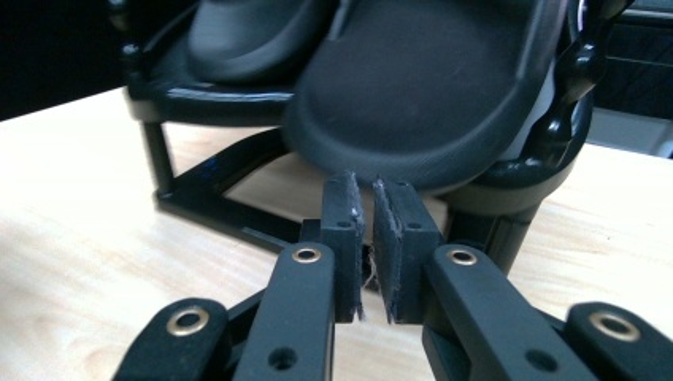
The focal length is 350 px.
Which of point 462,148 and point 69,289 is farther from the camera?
point 69,289

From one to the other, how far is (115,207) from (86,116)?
234mm

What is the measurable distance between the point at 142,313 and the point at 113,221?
0.103 meters

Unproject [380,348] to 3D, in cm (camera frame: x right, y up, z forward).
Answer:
(2.5, -8.8, 19.2)

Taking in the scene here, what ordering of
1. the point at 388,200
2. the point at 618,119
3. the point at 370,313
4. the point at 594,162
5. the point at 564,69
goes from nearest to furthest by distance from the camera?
the point at 388,200
the point at 564,69
the point at 370,313
the point at 594,162
the point at 618,119

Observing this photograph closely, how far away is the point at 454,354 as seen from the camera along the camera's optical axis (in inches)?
2.62

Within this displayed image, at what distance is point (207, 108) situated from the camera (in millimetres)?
197

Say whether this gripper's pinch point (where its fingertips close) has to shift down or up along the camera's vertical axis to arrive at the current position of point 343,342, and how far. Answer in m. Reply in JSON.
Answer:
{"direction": "down", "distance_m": 0.079}

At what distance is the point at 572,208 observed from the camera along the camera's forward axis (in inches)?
12.48

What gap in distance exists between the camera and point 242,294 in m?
0.218

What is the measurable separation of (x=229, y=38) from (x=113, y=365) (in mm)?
190

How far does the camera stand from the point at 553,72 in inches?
5.43

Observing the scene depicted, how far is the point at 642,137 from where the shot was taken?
146.5cm

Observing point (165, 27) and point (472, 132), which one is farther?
point (165, 27)

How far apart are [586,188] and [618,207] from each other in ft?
0.112

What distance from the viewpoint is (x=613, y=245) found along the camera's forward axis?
27.5cm

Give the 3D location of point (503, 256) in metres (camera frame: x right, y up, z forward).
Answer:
(0.087, -0.035, 0.179)

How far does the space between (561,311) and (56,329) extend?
0.986ft

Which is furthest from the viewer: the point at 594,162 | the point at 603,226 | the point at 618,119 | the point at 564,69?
the point at 618,119

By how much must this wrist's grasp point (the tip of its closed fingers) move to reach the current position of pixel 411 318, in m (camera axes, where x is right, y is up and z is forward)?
(0.009, -0.023, -0.033)

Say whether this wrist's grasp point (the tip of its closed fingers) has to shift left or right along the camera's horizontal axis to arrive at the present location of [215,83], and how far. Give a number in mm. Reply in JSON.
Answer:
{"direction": "left", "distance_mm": 80}

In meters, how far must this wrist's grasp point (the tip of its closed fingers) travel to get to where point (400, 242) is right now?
0.035

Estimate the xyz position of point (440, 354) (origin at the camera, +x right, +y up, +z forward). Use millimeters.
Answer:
(21, -33, 68)

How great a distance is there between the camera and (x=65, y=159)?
1.142 ft

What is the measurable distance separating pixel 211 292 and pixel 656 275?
12.31 inches

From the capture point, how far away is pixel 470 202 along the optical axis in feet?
0.518

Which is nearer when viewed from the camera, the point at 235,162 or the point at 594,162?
the point at 235,162
